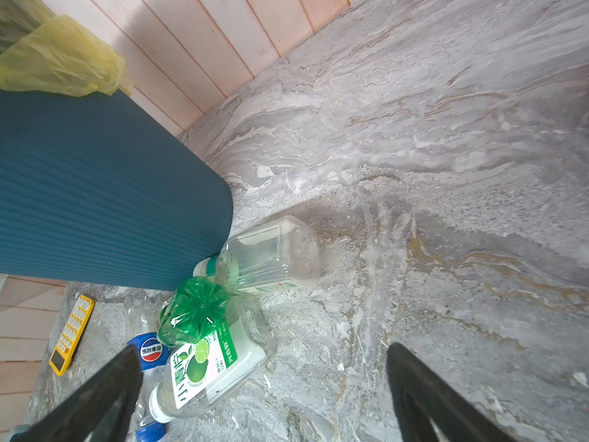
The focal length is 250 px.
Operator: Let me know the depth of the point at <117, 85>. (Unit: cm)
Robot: around 21.2 cm
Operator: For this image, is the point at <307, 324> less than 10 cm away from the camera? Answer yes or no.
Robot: no
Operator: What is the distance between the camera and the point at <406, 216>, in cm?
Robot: around 24.5 cm
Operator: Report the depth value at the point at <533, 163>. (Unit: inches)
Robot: around 8.5 in
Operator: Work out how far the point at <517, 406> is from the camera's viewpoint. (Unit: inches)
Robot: around 6.9 in
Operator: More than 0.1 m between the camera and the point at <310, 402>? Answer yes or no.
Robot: yes
